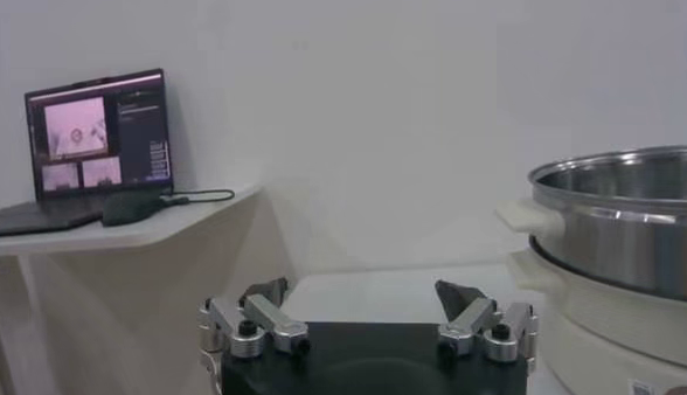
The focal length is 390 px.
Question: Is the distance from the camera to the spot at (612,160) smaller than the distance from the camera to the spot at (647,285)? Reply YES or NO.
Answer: NO

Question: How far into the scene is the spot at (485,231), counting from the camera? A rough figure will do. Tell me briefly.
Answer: It's 738 millimetres away.

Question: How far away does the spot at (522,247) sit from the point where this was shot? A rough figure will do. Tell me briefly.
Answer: 725 millimetres, roughly.

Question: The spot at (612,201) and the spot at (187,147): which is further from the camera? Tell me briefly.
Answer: The spot at (187,147) is the farther one.

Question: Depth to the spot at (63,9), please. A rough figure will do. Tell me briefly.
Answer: Its depth is about 880 millimetres.

